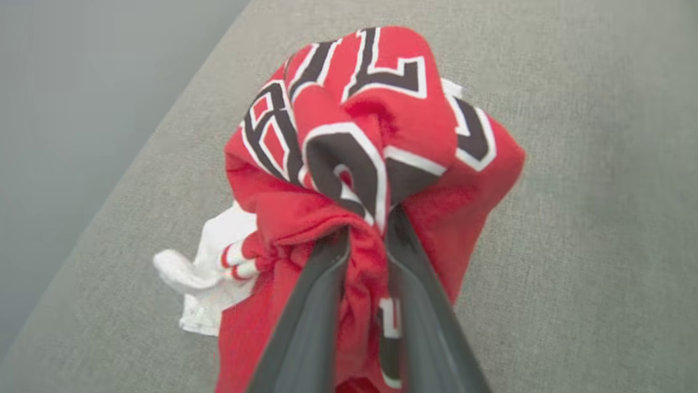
Q1. When you look at this photo, can you tell me which of the two, the red garment at x=356, y=98 or the surface at x=650, y=76, is positioned farther away from the camera that took it?
A1. the surface at x=650, y=76

Q2. What's the distance from my viewpoint to the surface at x=167, y=204 in centimetres? A rough figure will do.
A2. ~26 centimeters

Q3. Range to the surface at x=658, y=41 in centimetres? A rough figure will do.
A3. ~25 centimeters

